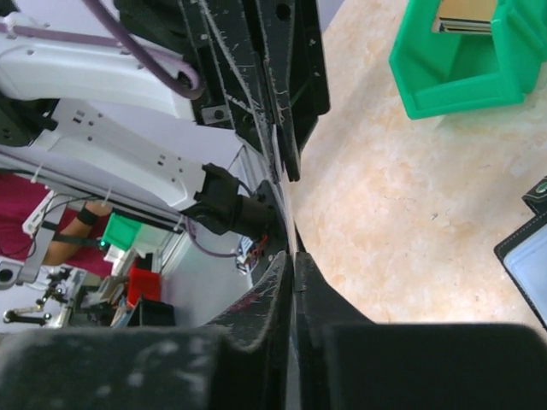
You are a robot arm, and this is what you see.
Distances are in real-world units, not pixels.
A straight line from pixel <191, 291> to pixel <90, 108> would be 50 centimeters long.
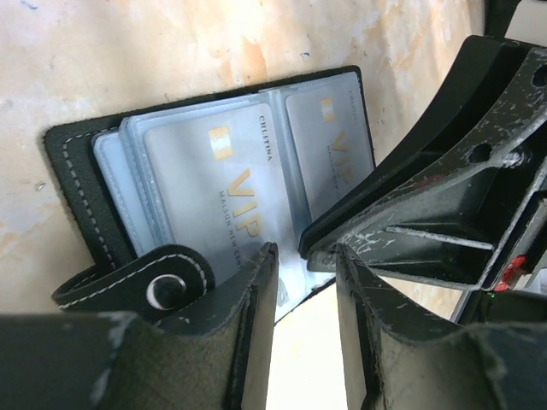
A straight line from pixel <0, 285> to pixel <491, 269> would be 17 centimeters long.
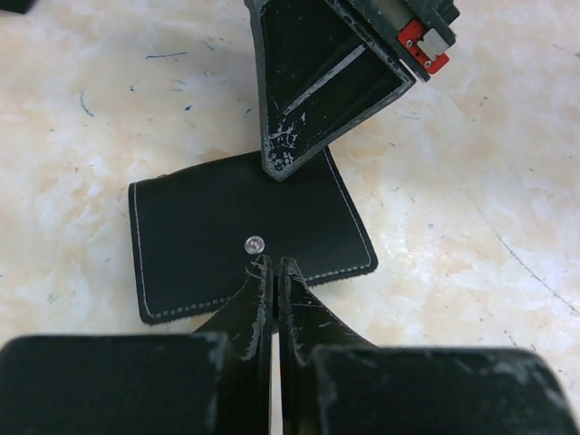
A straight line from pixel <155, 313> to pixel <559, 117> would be 25 centimeters long.
